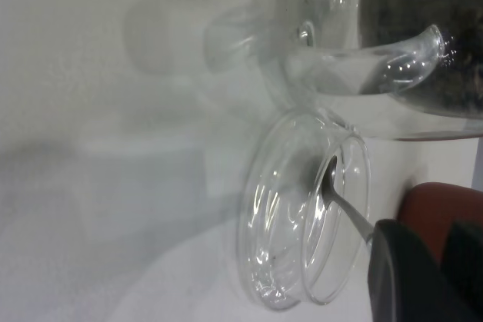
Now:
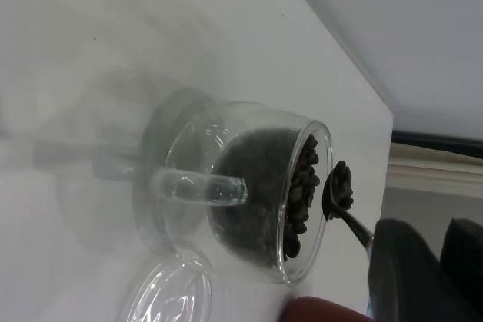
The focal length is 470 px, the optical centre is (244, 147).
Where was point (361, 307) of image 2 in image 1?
[470, 181]
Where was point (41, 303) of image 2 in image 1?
[118, 238]
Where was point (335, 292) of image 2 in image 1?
[449, 170]
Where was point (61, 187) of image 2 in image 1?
[113, 60]
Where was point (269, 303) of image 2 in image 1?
[389, 193]
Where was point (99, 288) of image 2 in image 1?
[196, 205]
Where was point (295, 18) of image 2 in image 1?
out of view
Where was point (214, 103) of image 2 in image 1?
out of view
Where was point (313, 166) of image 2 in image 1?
out of view
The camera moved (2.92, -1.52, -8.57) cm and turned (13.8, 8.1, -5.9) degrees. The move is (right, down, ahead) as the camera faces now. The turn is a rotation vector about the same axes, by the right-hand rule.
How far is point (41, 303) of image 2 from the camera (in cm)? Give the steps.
In image 1: (118, 238)
Lens distortion: small
With the camera's turn undone = (118, 238) rotated by (-13.8, -8.1, 5.9) degrees = (13, 353)
Shift in y = 353 - 303 = 50 px
Pixels from centre = 353 - 147 = 206 px
Depth = (focal length · move down - pixels from centre · move ahead) / shift = (470 · (-1.52) - 206 · (-8.57)) / 50 = (-714.4 - (-1765.42)) / 50 = 1051.02 / 50 = 21.0 cm
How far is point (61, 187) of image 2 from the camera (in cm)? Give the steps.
In image 1: (113, 60)
Lens distortion: small
With the camera's turn undone = (113, 60) rotated by (-13.8, -8.1, 5.9) degrees = (45, 156)
Shift in y = 156 - 187 = -31 px
Pixels from centre = 156 - 147 = 9 px
Depth = (focal length · move down - pixels from centre · move ahead) / shift = (470 · (-1.52) - 9 · (-8.57)) / (-31) = (-714.4 - (-77.13)) / (-31) = -637.27 / (-31) = 20.6 cm
